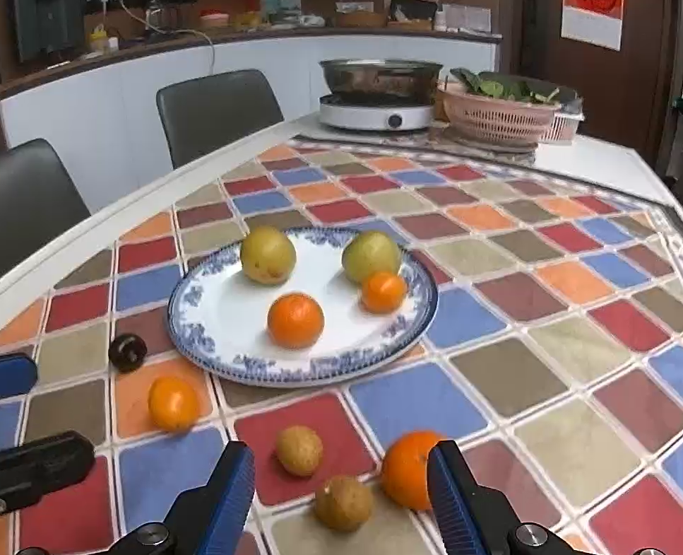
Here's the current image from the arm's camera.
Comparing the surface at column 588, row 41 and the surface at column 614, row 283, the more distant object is the surface at column 588, row 41.
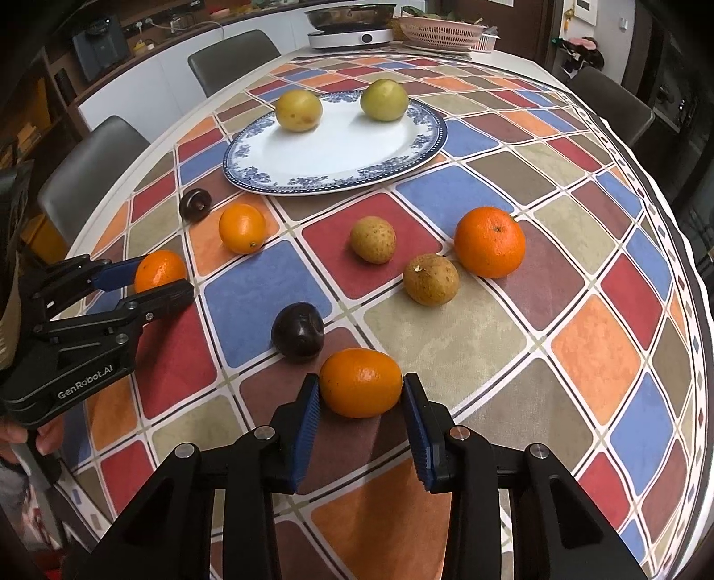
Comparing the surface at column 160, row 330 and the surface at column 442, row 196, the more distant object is the surface at column 442, row 196.
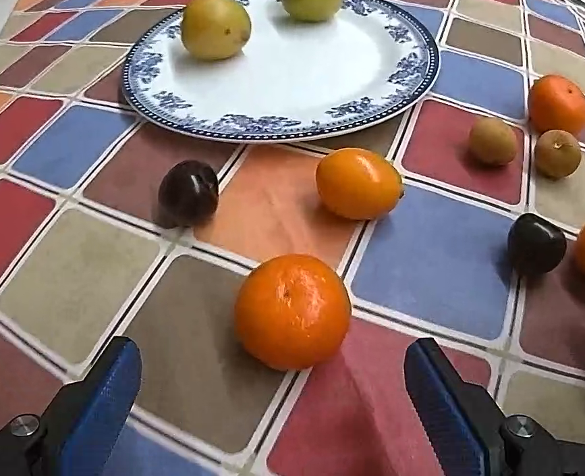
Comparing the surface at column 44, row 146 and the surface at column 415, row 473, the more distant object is the surface at column 44, row 146.
